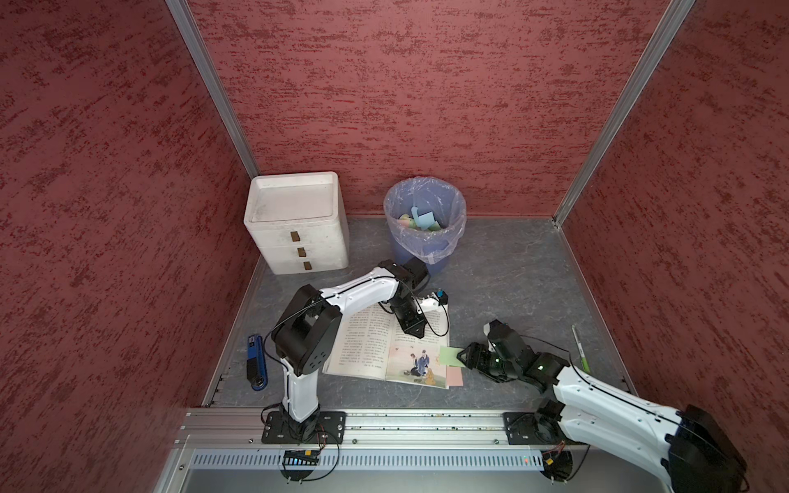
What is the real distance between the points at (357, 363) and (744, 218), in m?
0.927
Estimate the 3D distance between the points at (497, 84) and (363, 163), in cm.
49.3
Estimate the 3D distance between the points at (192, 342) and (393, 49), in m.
0.941
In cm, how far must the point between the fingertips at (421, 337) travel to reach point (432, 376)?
10.8
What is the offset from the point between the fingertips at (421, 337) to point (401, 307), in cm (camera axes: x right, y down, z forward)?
-5.4, -10.5, -9.5
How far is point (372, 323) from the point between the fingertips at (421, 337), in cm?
15.5
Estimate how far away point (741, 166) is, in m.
0.596
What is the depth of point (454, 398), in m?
0.802
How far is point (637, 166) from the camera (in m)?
0.865
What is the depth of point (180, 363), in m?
0.748
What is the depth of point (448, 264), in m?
1.080
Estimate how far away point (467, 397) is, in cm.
80.6
